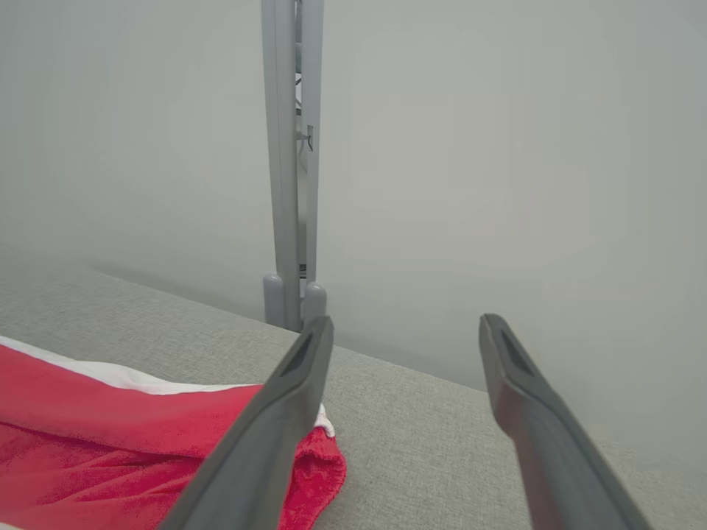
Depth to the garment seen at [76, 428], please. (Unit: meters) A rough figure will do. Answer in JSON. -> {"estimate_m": 0.23}
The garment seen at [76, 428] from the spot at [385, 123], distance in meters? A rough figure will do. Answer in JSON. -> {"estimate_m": 0.45}
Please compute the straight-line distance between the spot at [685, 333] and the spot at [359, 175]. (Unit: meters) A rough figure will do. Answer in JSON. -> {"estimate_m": 0.50}
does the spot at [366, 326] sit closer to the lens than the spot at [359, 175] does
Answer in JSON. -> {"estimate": false}
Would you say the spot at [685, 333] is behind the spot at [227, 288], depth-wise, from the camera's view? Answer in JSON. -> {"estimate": false}
